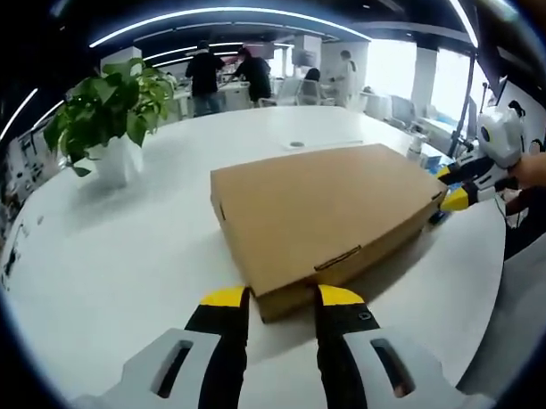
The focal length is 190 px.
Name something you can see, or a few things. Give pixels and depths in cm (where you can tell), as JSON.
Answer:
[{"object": "round white table", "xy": [124, 250], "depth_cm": 21.9}, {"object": "flat brown cardboard shoe box", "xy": [325, 215], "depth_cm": 14.4}, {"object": "potted green plant", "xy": [97, 117]}, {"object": "grey mesh chair", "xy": [517, 313]}]

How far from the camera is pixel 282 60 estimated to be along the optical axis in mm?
4475

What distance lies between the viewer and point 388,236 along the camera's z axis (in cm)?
13.6

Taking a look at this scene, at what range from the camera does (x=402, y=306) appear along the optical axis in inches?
6.18

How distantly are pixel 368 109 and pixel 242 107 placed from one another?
322.2 cm

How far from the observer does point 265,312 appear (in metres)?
0.124

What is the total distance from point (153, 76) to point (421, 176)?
60.3 cm

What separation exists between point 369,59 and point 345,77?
7.723 feet

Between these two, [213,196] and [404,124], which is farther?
[404,124]

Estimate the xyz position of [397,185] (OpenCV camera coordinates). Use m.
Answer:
(0.141, -0.022, 0.180)

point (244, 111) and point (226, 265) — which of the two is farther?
point (244, 111)

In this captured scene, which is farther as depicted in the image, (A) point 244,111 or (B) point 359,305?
(A) point 244,111

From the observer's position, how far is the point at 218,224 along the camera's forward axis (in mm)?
269

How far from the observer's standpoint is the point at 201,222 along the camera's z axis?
10.70 inches

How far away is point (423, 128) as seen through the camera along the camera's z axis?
200.4 cm

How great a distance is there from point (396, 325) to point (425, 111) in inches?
163.51

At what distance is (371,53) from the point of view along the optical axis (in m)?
3.453

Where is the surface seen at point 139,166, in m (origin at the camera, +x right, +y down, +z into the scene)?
(-0.349, -0.099, 0.395)
